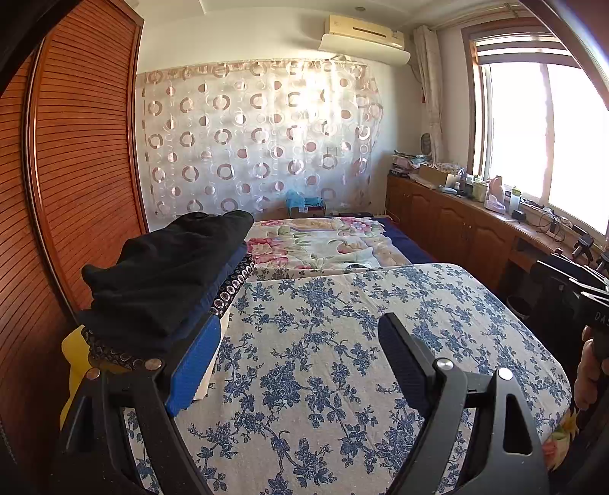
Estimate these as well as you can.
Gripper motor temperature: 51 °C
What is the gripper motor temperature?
The gripper motor temperature is 51 °C.
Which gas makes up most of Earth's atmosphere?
Nitrogen makes up most of Earth's atmosphere.
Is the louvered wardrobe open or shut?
Shut
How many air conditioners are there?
There is one air conditioner.
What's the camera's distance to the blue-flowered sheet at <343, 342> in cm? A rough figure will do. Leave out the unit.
29
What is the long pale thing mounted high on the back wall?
It is an air conditioner.
